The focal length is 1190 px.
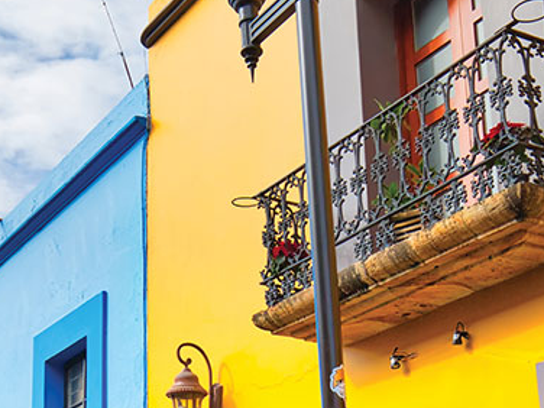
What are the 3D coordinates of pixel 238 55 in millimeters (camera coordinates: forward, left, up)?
(8123, 232, 1003)

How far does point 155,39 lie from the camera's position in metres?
9.38

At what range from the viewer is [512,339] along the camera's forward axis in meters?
5.28

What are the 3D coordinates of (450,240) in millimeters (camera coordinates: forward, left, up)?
(4966, -743, -155)

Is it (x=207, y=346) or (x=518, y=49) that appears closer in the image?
(x=518, y=49)

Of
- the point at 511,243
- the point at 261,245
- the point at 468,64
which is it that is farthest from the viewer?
the point at 261,245

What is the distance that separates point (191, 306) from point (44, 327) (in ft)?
9.23

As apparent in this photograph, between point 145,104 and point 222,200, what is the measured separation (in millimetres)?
1636

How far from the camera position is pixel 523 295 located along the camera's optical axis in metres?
5.28

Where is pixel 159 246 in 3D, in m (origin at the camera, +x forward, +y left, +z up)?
(8.68, 0.82, -0.31)

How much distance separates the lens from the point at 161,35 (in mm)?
9322

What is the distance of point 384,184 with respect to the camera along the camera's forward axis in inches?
228

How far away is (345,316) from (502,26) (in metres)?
1.55

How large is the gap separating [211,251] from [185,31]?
1.90m

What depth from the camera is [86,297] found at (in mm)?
9762

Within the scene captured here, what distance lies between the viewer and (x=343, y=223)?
6.09 metres

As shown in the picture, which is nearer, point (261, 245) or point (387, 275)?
point (387, 275)

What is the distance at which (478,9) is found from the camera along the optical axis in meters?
6.18

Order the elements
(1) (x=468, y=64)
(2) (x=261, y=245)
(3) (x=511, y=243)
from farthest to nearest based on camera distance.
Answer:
(2) (x=261, y=245) → (1) (x=468, y=64) → (3) (x=511, y=243)

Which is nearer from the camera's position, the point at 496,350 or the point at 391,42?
the point at 496,350

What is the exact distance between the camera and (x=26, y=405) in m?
10.5

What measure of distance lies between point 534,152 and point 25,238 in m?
7.24

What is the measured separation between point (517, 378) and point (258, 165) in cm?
282
